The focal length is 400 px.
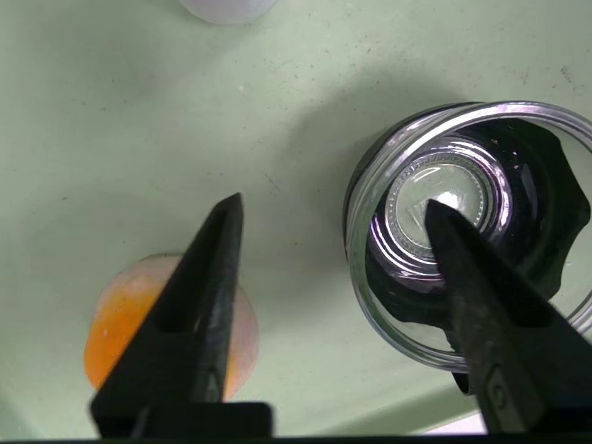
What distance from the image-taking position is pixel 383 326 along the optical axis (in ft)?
0.365

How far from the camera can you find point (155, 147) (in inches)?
5.86

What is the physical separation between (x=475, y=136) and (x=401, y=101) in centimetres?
2.8

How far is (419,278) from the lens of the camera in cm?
14.9

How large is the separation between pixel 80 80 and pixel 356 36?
0.099 metres

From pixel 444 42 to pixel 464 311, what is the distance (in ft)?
0.300

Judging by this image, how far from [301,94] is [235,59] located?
0.085 ft

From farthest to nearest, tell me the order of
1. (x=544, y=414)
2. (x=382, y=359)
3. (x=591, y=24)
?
(x=382, y=359) > (x=591, y=24) > (x=544, y=414)

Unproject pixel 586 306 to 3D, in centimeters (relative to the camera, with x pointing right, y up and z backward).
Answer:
(8.2, -2.4, -10.9)

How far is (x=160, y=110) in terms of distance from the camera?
0.476 feet

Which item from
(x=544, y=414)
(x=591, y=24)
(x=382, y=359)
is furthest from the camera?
(x=382, y=359)

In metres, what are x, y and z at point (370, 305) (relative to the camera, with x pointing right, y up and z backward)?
(0.021, -0.023, -0.111)

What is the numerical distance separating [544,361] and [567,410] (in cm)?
1.0

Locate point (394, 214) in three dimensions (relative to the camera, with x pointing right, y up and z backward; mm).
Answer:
(38, 3, -151)

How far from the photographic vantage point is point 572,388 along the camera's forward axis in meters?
0.069

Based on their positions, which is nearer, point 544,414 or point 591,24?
point 544,414

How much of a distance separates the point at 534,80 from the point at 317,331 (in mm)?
126

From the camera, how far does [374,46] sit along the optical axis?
0.449 feet

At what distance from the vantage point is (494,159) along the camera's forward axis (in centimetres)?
13.6

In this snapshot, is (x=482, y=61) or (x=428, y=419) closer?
(x=482, y=61)

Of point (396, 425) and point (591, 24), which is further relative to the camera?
point (396, 425)

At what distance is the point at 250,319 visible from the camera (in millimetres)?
158

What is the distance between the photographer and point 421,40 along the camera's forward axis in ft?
0.446
